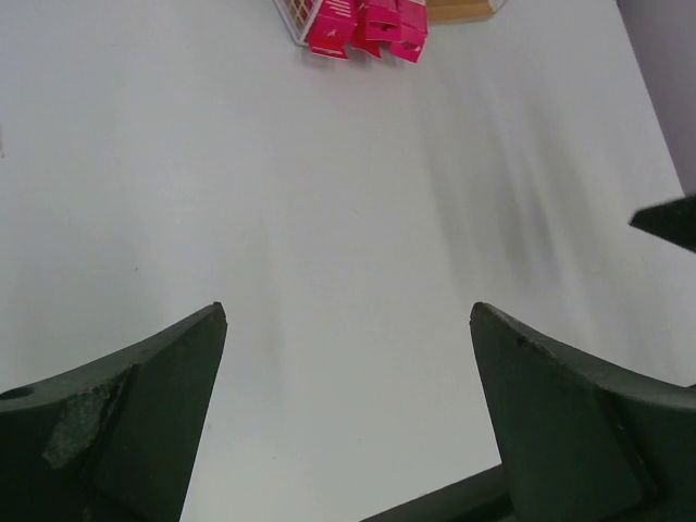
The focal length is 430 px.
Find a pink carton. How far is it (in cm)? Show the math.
Pixel: (332, 29)
Endpoints: (314, 21), (353, 32)
Span in pixels = sqrt((353 - 314)**2 + (32 - 21)**2) = 41 px
Actual span ~ 3.8 cm
Depth = focal length * actual span / span in pixels = 430 * 3.8 / 41 = 39.9 cm
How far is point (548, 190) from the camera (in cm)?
52.4
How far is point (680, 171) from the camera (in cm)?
71.5
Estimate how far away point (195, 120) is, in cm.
35.4
